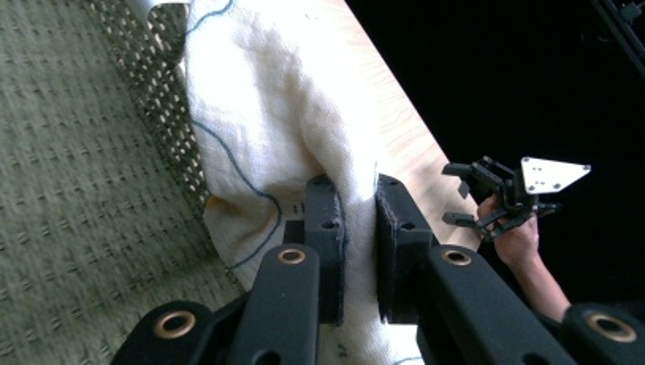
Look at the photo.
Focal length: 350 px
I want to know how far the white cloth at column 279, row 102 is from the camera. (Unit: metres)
0.123 metres from the camera.
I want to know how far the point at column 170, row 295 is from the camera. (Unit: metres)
0.234 metres from the camera.
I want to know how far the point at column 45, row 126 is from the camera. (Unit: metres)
0.228 metres from the camera.
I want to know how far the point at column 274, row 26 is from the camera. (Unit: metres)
0.116 metres from the camera.
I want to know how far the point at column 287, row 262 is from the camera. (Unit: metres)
0.070 metres from the camera.
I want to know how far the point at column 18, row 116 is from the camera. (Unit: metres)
0.220 metres from the camera.
